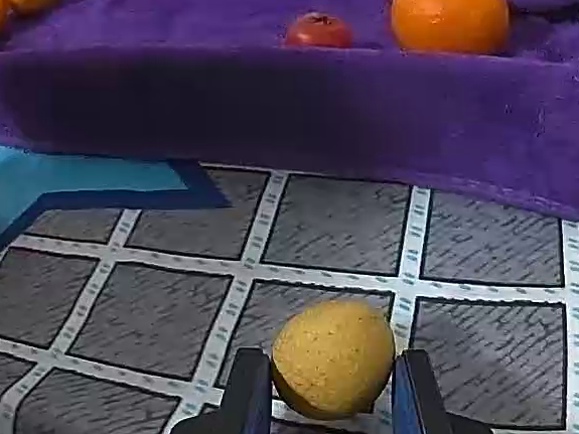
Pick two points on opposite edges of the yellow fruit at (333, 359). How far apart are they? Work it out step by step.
Actual span ~ 2.2 cm
Opposite edges: (324, 301), (343, 416)
Span in the image = sqrt((343 - 324)**2 + (416 - 301)**2) = 117 px
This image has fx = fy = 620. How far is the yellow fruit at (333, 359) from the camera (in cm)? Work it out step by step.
Distance from the camera = focal length * actual span / span in the image = 620 * 2.2 / 117 = 11.7 cm
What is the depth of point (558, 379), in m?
0.131
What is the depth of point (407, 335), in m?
0.145
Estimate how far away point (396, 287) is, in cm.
15.5
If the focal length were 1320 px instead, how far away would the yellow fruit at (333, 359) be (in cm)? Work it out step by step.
Distance from the camera = focal length * actual span / span in the image = 1320 * 2.2 / 117 = 24.8 cm
